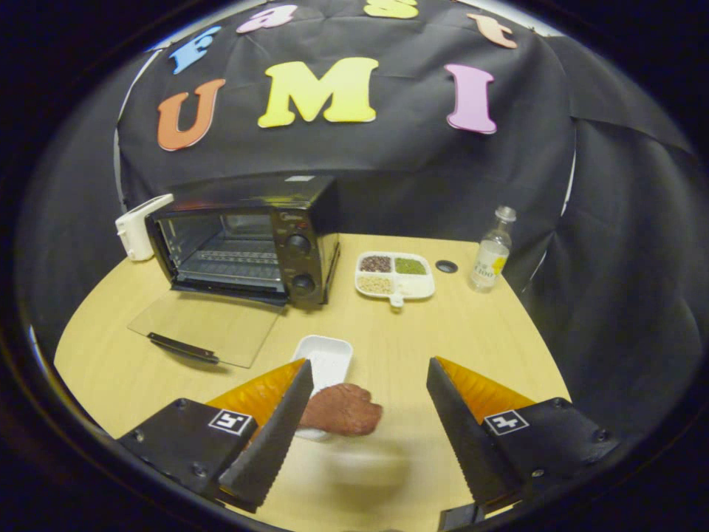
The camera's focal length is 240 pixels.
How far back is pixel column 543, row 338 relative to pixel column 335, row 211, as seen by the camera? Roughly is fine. roughly 12cm
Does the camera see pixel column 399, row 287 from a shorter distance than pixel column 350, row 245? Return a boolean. true
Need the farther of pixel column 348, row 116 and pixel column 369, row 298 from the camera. pixel column 348, row 116
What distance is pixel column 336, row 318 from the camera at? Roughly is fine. roughly 39cm
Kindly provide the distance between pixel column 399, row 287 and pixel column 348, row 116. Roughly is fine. roughly 57cm
